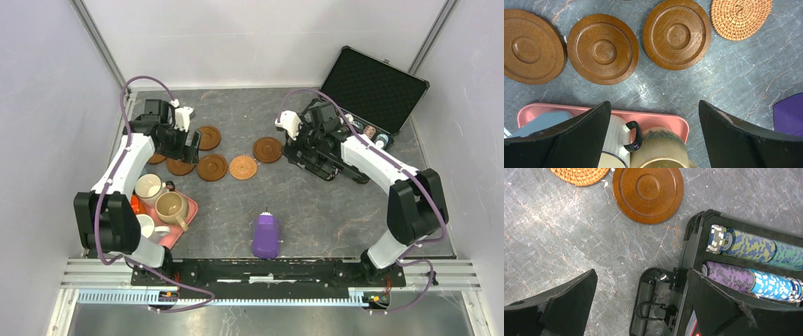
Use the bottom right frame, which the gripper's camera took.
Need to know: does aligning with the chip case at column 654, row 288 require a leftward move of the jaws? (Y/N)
N.
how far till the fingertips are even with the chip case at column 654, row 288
Around 1.4 inches.
